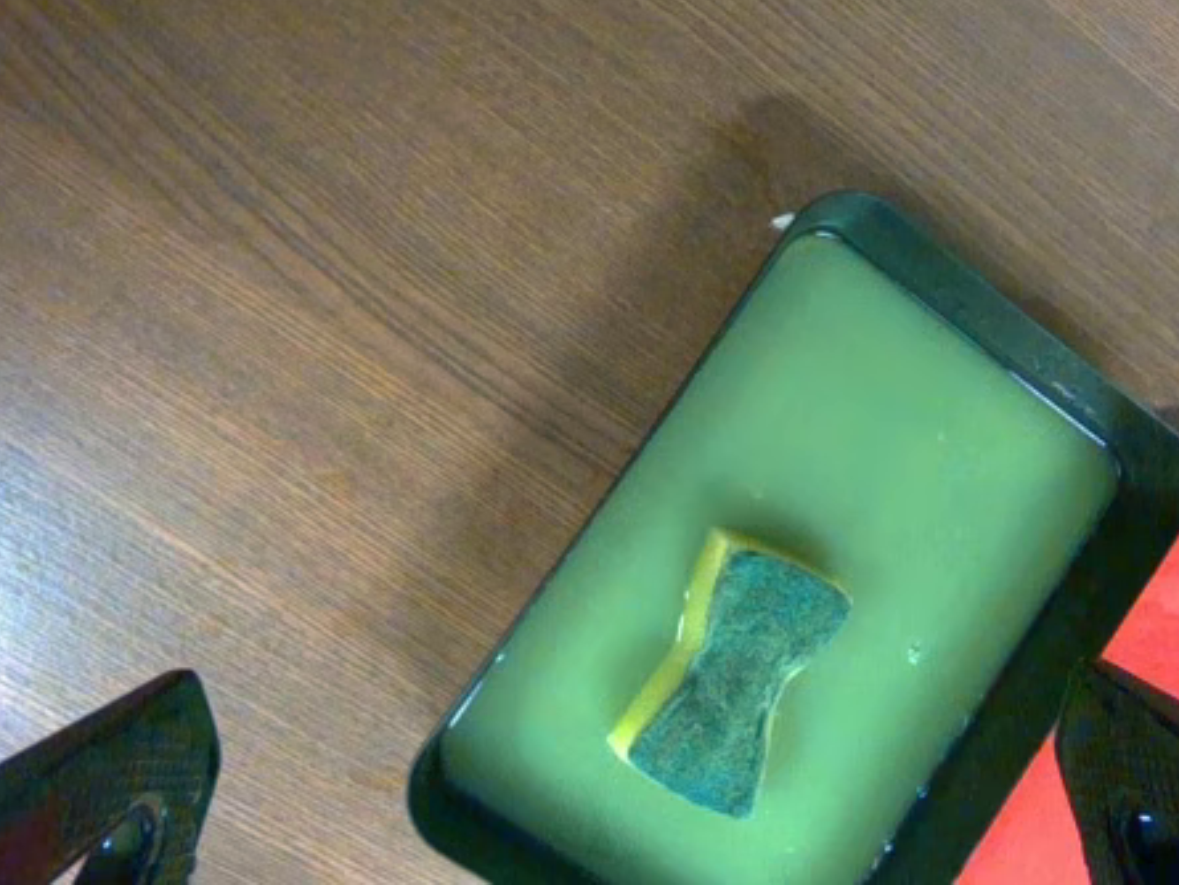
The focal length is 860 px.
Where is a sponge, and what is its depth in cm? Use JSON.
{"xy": [767, 610], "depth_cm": 31.4}
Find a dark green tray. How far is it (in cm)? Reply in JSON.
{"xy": [478, 841], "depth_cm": 30.8}
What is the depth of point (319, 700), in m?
0.316
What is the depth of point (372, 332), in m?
0.321
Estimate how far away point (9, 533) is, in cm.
30.2
